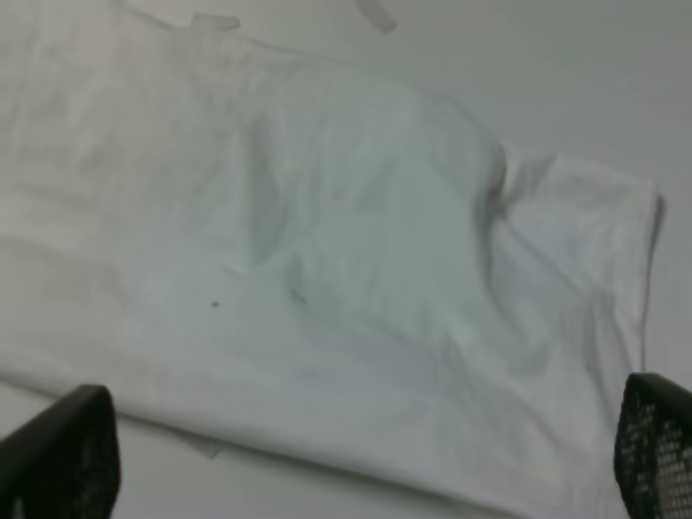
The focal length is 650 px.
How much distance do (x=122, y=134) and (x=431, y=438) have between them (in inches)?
10.67

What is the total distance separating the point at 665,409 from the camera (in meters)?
0.104

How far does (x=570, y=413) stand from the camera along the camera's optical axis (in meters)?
0.337

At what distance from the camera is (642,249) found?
40.3cm

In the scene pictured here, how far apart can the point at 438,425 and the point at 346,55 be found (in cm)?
25.1

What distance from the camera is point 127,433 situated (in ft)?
1.252

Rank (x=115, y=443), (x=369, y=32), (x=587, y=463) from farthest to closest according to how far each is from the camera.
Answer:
(x=369, y=32), (x=587, y=463), (x=115, y=443)

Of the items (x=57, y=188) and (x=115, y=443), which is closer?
(x=115, y=443)

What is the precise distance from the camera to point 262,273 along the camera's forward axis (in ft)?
1.243

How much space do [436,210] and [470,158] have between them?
3.6 cm

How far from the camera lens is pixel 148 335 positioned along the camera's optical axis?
358 mm

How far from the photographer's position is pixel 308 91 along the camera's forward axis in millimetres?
432

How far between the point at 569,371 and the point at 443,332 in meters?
0.070

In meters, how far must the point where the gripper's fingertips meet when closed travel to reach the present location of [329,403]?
0.227

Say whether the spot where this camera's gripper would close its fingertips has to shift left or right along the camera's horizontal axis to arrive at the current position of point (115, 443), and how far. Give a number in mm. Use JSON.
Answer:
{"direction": "left", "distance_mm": 46}

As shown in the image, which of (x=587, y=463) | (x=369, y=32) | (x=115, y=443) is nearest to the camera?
(x=115, y=443)

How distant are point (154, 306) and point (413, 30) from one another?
252 mm

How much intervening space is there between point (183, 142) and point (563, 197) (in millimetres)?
245

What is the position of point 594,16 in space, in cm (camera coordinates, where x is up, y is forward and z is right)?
(16.9, 45.1, 17.2)

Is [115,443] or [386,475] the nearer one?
[115,443]

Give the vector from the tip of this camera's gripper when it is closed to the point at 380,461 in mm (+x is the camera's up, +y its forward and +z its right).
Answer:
(-73, 224, 14)

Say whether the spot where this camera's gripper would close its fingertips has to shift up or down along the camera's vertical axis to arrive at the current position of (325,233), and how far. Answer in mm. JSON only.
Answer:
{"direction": "up", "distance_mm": 49}

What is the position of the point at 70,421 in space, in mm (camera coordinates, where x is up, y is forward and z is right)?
(-24, 101, -42)

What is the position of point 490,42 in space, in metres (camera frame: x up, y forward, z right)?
(0.150, 0.446, 0.100)

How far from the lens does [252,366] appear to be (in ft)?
1.155

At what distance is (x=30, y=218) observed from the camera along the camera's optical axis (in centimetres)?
40.2

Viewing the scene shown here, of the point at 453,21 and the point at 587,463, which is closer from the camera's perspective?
the point at 587,463
